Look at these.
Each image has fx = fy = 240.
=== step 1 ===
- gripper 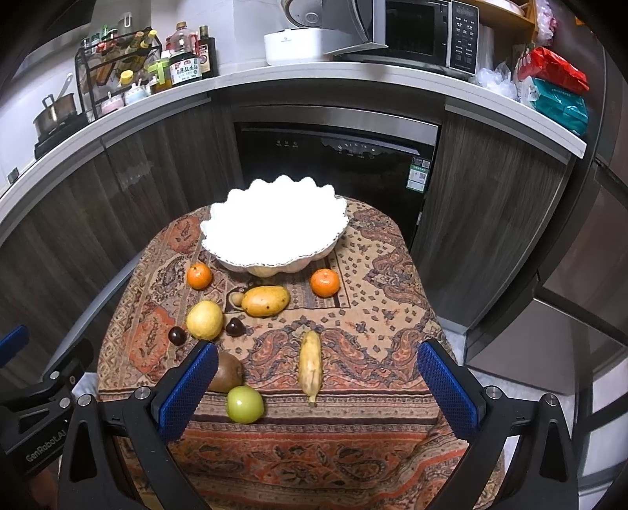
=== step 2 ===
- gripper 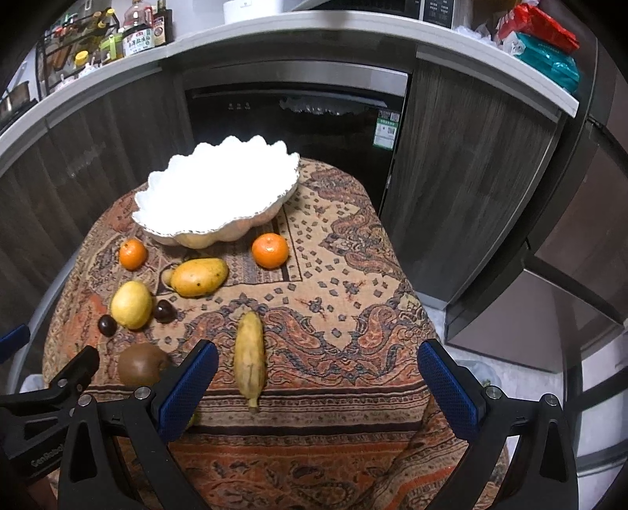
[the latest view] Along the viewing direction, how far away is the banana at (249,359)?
About 213 millimeters from the camera.
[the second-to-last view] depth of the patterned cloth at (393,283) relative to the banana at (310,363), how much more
I'd say 113 millimeters.
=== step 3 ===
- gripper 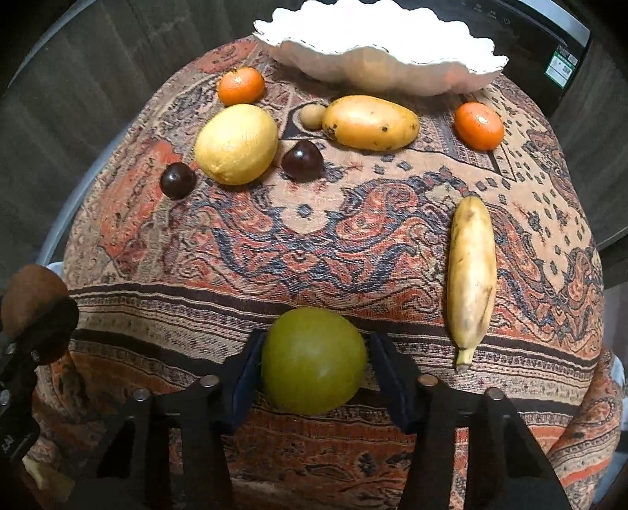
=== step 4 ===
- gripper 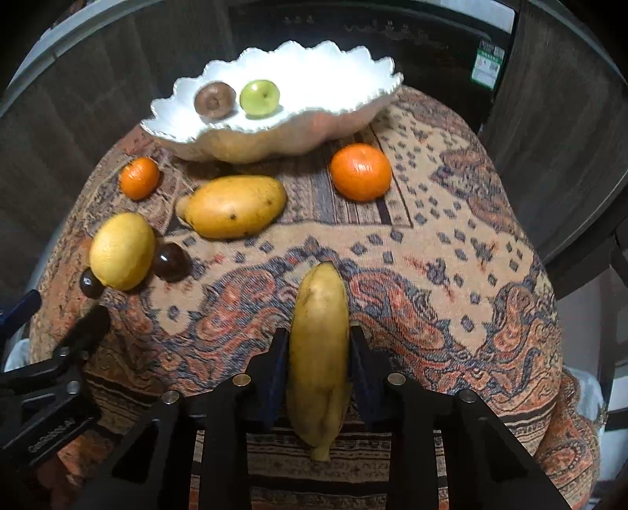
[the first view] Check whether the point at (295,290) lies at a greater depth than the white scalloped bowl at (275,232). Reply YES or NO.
NO
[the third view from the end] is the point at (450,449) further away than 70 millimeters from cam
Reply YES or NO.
YES
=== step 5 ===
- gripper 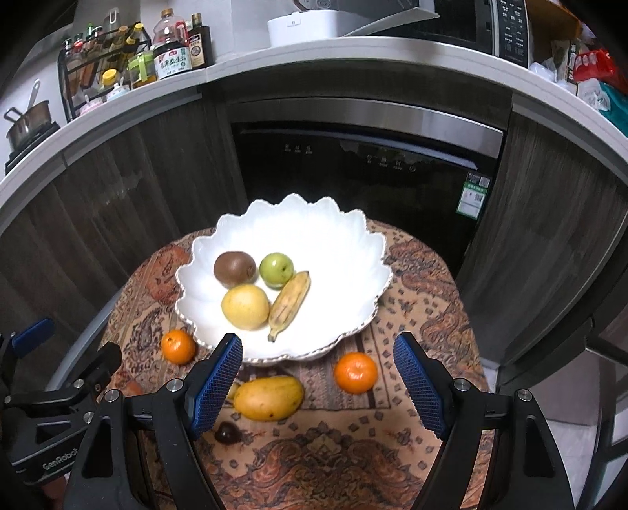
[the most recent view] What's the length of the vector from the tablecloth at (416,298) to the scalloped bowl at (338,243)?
My estimate is 144 millimeters.
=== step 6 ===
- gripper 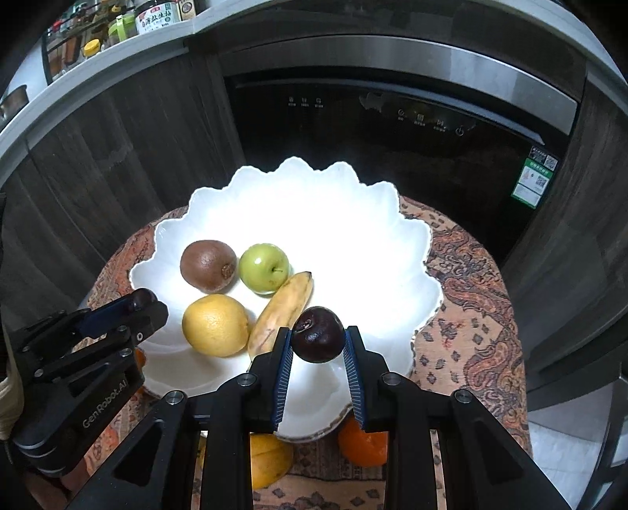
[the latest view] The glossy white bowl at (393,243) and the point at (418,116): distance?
Somewhere around 196 millimeters.
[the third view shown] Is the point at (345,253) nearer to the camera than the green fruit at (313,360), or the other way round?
The green fruit at (313,360) is closest.
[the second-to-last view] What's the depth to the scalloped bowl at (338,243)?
Estimated at 372 millimeters.
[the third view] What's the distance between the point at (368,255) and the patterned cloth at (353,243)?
The distance is about 11 millimeters.
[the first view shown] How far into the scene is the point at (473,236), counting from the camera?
Around 536 millimeters.
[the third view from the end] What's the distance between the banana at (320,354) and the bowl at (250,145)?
They're about 148 millimeters apart.
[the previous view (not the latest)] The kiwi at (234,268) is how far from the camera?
The depth is 322 millimeters.
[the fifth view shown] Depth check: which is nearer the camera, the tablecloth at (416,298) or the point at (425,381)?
The point at (425,381) is nearer.
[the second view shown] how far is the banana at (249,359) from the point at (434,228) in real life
That's roughly 544 millimeters.
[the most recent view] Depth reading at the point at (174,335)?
202 millimeters or so.
